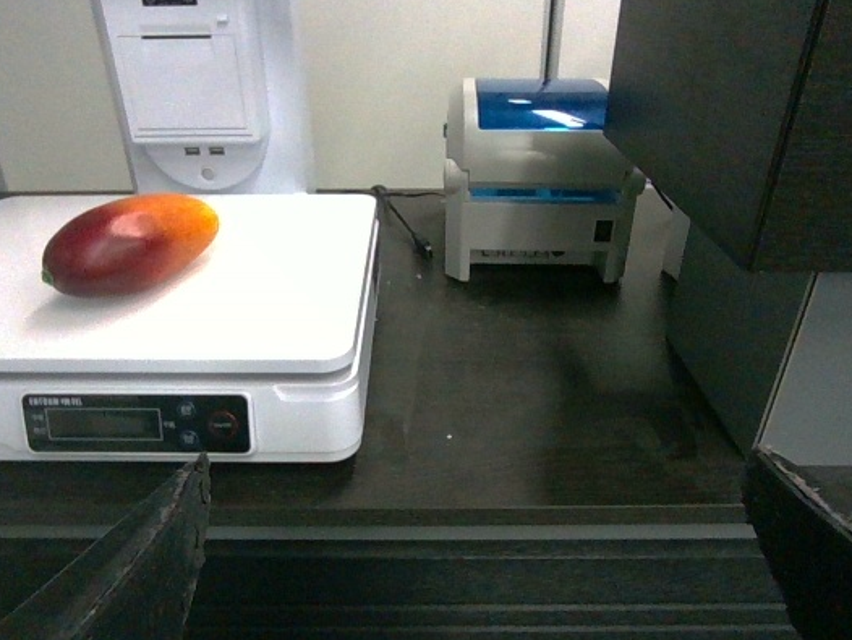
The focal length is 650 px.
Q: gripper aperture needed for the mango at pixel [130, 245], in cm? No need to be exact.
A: 6 cm
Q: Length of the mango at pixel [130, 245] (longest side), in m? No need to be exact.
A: 0.11 m
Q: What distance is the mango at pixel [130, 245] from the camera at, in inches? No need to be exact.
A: 16 in
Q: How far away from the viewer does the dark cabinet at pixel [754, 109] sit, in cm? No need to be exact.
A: 28 cm
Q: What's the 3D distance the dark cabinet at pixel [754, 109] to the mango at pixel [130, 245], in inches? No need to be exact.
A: 14 in
